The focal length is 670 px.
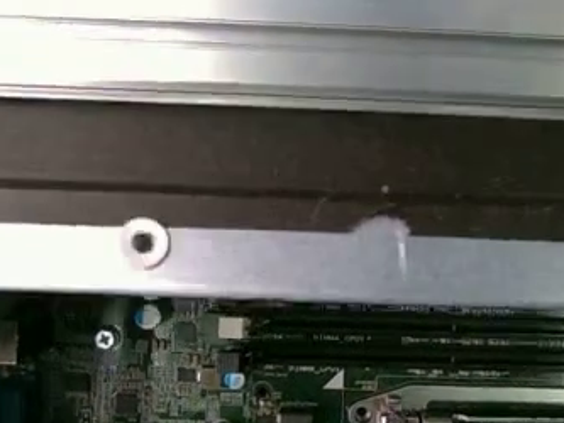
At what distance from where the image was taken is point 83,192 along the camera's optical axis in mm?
66

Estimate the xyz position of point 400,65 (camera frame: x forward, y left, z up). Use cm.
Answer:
(23.0, -4.1, 5.1)

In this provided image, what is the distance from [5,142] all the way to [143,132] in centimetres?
1.3

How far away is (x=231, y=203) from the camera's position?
65 mm

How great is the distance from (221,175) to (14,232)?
0.068ft

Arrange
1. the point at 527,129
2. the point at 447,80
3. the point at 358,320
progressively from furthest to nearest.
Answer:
the point at 447,80, the point at 358,320, the point at 527,129

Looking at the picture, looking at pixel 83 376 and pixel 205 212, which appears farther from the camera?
pixel 83 376

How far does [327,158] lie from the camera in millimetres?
64

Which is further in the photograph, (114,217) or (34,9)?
(34,9)

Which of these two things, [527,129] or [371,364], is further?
[371,364]

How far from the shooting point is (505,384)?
0.682 feet

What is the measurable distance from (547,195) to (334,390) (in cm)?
16.1

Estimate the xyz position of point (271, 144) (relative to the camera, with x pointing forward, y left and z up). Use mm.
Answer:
(64, 1, 6)

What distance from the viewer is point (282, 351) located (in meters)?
0.212

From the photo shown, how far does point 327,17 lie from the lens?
0.228 m

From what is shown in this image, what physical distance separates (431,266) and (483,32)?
0.183 m

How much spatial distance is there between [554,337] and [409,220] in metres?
0.165

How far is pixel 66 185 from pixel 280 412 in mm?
157

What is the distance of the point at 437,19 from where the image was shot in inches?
8.86

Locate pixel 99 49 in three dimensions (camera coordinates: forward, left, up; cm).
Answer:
(23.9, 6.3, 5.6)

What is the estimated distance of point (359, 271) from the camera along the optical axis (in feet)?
0.213

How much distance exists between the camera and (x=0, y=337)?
0.193m

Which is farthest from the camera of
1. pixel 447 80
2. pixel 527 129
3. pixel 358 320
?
pixel 447 80
